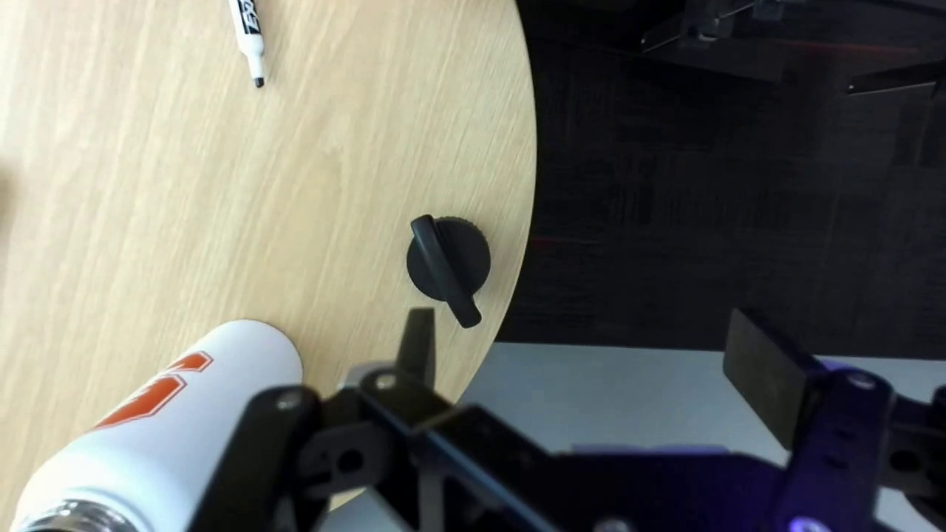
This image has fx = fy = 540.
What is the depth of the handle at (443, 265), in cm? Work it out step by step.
Physical size ≈ 9.1 cm
Endpoints: (419, 216), (472, 325)
Size in the image = √((472 − 419)² + (325 − 216)²) = 121 px
Distance from the camera = focal length × physical size ÷ size in the image = 540 × 9.1 ÷ 121 = 40.6 cm
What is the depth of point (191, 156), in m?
0.429
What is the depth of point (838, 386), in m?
0.114
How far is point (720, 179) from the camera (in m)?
1.209
